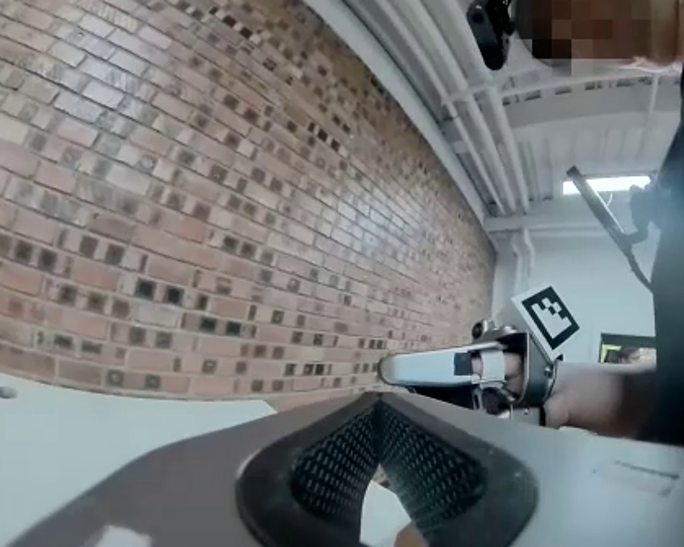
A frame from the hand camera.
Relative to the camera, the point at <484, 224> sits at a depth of 2361 millimetres.
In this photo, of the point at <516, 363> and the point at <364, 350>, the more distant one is the point at <364, 350>.
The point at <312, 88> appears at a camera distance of 872 millimetres.
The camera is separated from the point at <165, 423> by 470 millimetres.
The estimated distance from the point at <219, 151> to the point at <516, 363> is 844 millimetres.
